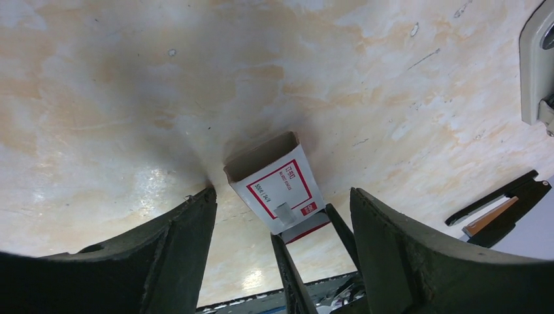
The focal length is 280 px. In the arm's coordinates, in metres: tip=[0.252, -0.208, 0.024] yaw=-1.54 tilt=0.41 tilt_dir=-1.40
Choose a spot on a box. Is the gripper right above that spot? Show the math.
Box: pixel (270, 176)
Where the gripper would land: (279, 189)
Gap right in the image ≈ -0.005 m
Gap up in the image ≈ 0.012 m
Image right, in the arm's axes = (cos(yaw), sin(yaw)) = (cos(-1.54), sin(-1.54)) = (0.031, -1.000)
Image up, in the arm's axes = (-sin(yaw), cos(yaw)) = (1.000, 0.031)
Move = gap right × image right + gap up × image up = -0.005 × (0.031, -1.000) + 0.012 × (1.000, 0.031) = (0.012, 0.005) m
Goal = tip + move = (0.252, -0.208) + (0.012, 0.005) = (0.264, -0.203) m
Length of the move = √(0.012² + 0.005²) = 0.013 m
Lined up (within 0.02 m)? 0.013 < 0.02, so yes
